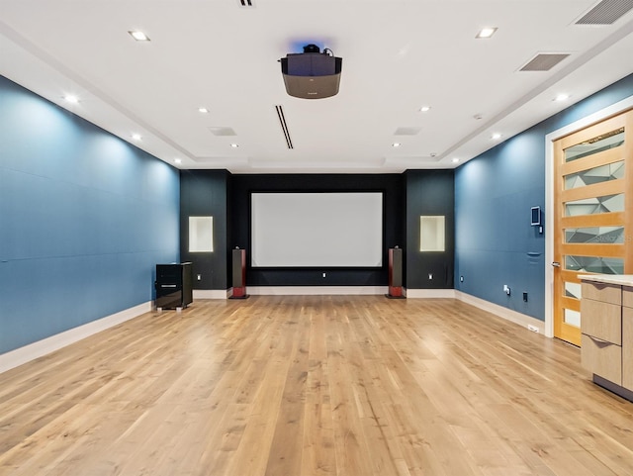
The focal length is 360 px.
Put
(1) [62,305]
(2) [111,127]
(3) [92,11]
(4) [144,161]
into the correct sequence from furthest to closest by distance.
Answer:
(4) [144,161] > (2) [111,127] > (1) [62,305] > (3) [92,11]

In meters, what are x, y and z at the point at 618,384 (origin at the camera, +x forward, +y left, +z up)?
(2.84, -2.37, -1.15)

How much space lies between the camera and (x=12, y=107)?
12.2ft

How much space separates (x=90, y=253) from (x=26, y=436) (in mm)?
3123

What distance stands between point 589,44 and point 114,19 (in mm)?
4000

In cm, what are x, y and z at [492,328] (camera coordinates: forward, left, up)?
(529, -256, -131)

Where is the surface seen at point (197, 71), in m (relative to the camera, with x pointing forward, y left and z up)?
(3.70, 1.22, 1.70)

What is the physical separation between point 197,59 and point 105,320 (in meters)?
3.94

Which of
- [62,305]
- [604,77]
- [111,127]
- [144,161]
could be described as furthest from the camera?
[144,161]

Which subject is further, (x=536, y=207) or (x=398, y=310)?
(x=398, y=310)

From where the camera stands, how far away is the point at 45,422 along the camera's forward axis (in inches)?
98.5

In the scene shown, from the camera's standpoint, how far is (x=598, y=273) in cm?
399

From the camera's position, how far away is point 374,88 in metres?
4.11

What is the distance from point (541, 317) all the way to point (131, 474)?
16.6ft

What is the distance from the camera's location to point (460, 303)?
7.53 m

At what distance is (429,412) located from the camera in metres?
2.62

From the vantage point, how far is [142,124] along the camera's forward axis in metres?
5.24

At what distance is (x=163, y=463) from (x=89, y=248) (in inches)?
152

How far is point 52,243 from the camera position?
425 centimetres

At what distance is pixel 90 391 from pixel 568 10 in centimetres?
484

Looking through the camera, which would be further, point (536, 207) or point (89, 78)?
point (536, 207)

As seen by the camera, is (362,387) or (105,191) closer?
(362,387)

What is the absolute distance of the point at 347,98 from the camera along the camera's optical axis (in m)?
4.40
